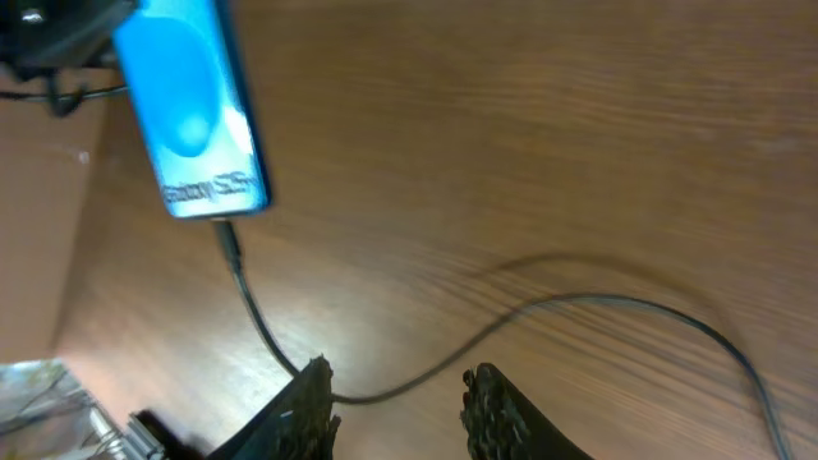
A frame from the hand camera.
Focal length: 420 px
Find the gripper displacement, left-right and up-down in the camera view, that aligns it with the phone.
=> left by 9.3 cm, up by 7.2 cm
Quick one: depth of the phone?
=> 16.5 cm
